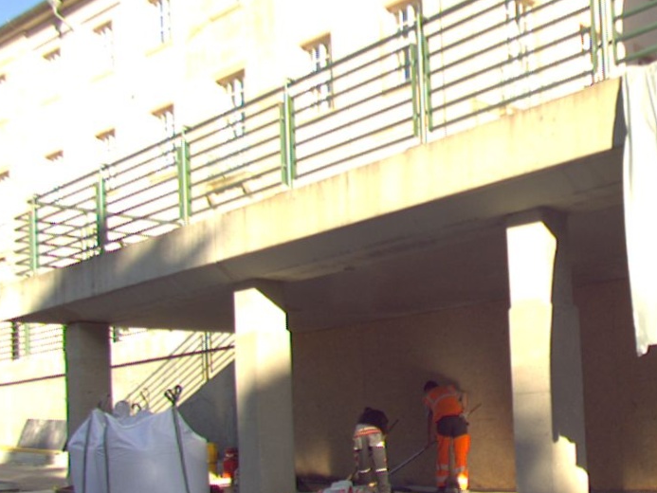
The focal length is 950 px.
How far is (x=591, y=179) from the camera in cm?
701

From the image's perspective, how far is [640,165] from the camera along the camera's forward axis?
6.12 meters

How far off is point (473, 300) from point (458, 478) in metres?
2.42

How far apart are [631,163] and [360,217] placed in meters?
3.06

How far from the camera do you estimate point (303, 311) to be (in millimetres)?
13763

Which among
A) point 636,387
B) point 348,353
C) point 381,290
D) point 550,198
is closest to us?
point 550,198

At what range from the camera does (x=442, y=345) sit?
14049mm

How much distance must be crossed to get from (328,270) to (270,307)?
1.14m

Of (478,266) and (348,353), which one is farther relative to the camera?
(348,353)

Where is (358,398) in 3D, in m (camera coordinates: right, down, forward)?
(0.50, 2.39, 15.50)

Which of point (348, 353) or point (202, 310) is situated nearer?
point (202, 310)

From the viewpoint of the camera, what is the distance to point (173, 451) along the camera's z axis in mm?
10841

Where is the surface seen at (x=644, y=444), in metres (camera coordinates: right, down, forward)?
(3.87, 2.35, 11.10)

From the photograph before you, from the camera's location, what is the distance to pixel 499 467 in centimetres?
1296

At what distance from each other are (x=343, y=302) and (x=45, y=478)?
11.9 meters

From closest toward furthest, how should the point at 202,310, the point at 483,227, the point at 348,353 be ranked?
the point at 483,227 < the point at 202,310 < the point at 348,353

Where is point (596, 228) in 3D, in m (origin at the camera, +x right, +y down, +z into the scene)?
(2.55, -0.20, 8.86)

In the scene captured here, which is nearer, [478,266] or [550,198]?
[550,198]

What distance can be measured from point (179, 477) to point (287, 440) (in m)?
1.23

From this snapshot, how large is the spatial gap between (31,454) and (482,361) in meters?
15.4

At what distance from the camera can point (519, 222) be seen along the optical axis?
7.77 m

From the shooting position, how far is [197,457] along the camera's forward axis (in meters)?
11.0

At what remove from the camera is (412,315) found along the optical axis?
14207mm
